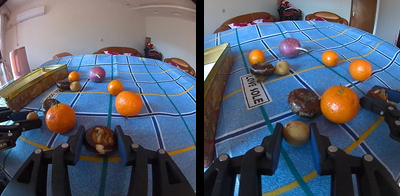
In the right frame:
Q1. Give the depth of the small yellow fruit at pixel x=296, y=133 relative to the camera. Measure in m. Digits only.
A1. 0.10

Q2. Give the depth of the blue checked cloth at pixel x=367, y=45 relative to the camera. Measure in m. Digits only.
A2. 0.34

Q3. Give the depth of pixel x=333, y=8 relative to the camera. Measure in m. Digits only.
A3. 3.02

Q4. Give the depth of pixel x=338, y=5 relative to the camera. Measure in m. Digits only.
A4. 2.89

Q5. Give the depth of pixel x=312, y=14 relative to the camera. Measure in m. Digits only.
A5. 3.10

